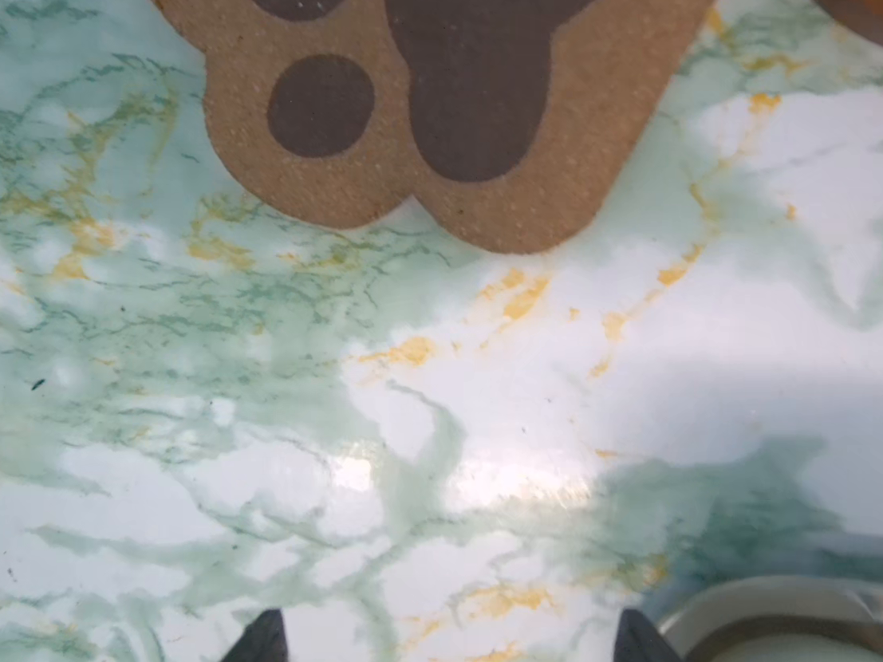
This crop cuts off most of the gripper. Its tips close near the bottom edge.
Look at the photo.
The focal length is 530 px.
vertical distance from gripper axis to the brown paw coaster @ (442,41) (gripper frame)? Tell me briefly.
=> 88 mm up in the wrist view.
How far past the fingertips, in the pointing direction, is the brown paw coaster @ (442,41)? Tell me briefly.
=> 68 mm ahead.
